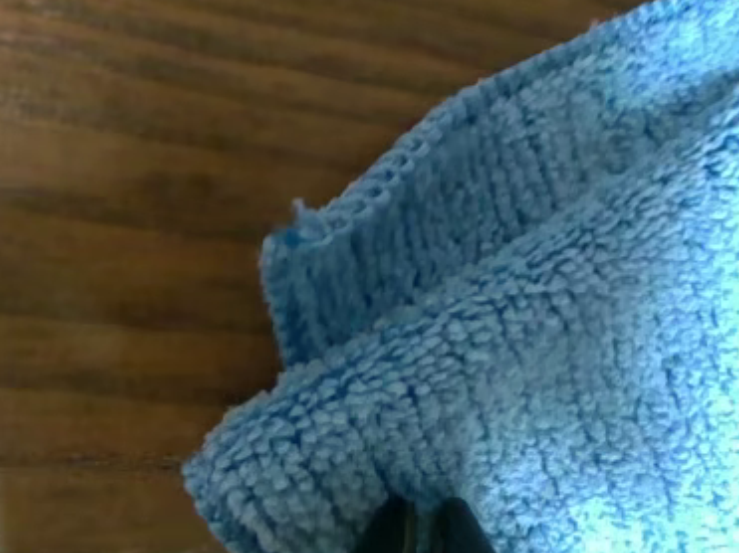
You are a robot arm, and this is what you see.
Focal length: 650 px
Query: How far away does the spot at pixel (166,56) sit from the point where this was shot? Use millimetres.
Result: 83 mm
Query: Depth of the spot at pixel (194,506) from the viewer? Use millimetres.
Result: 91 mm
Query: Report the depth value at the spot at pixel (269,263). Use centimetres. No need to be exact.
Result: 9 cm
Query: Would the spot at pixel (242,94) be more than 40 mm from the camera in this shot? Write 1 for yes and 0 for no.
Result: 1
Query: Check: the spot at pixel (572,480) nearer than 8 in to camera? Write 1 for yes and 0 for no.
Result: 1
